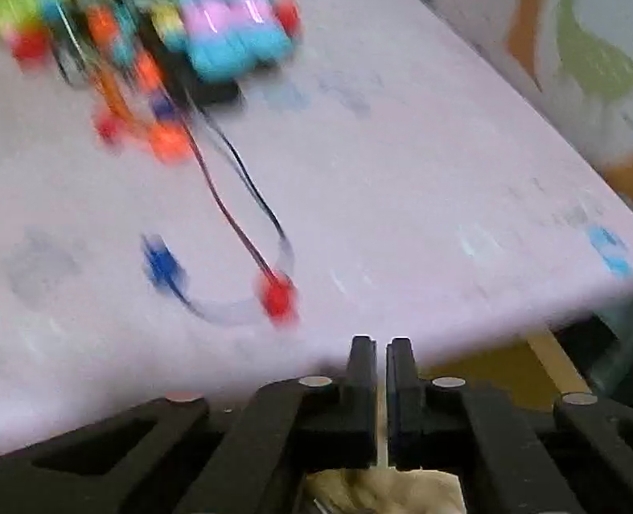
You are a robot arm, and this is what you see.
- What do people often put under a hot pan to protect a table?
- A trivet or heatproof mat
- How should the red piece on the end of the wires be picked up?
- Grip the red piece itself gently rather than pulling on the thin wires.
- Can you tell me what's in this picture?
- A black gripper is at the edge of a pale, stained tabletop that has a red piece and a blue piece on thin wires, with a blurry pile of colourful objects behind them.
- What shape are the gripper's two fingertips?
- They are narrow, straight bars that sit side by side.
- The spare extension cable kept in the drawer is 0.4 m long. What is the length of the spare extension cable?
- 0.4 m
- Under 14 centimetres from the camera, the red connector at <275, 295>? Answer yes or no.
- No
